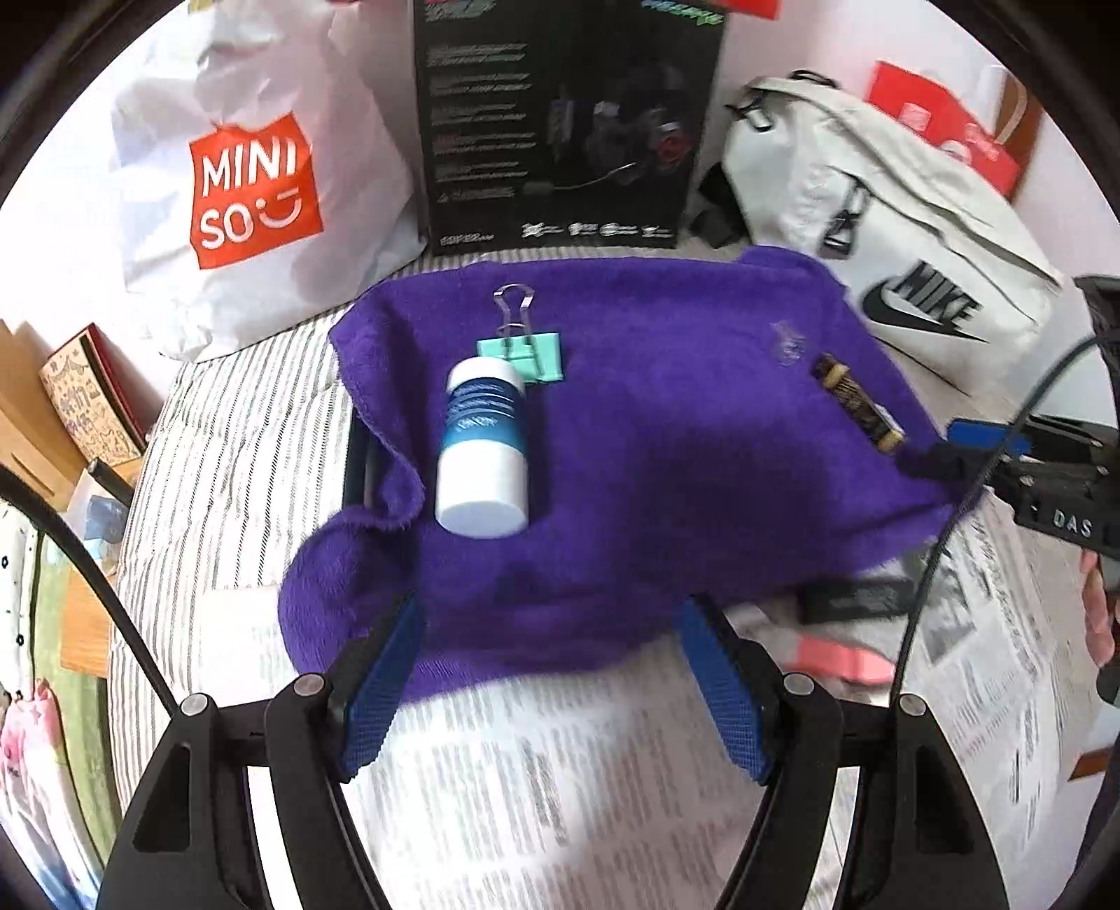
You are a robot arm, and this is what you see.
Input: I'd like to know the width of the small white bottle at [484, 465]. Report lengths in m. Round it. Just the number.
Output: 0.03
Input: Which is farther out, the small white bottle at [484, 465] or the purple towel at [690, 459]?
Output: purple towel
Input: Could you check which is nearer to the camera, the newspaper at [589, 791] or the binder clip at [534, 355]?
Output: newspaper
